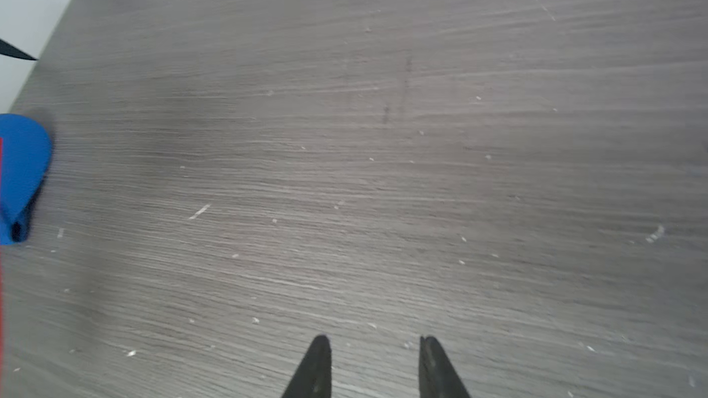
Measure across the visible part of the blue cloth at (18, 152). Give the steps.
Actual span: about 13.5 cm
Edges: (12, 114), (29, 219)
Apparent span = sqrt((29 - 12)^2 + (219 - 114)^2) = 106 px
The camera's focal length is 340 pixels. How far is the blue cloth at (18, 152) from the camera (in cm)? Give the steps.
Distance = focal length * actual span / apparent span = 340 * 13.5 / 106 = 43.3 cm
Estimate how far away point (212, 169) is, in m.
0.321
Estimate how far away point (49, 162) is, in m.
0.413
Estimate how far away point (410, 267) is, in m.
0.229
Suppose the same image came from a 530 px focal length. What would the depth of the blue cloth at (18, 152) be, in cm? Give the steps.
Distance = focal length * actual span / apparent span = 530 * 13.5 / 106 = 67.5 cm
